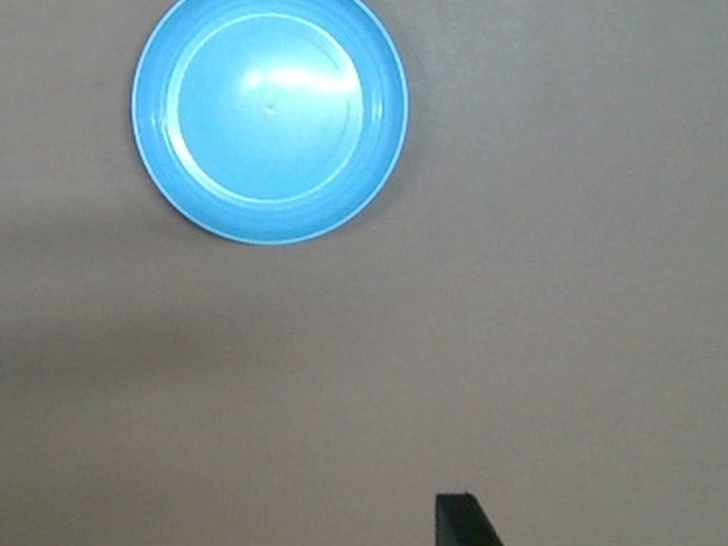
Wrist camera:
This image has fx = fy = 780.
Operator: Distance and direction, both horizontal and vertical, from the gripper's aim to the blue plate located at (271, 87)?
Robot: Right by 2.3 cm and up by 11.3 cm
Operator: distance camera the blue plate located at (271, 87)
Robot: Around 57.1 cm
